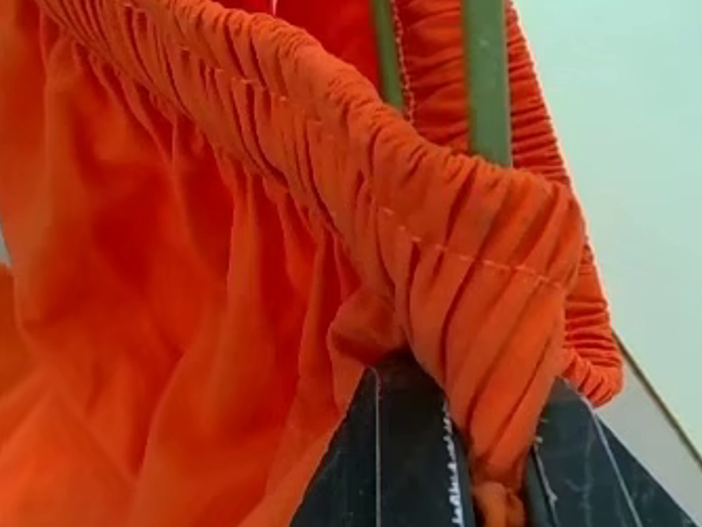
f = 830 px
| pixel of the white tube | not in view |
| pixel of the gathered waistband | (263, 95) |
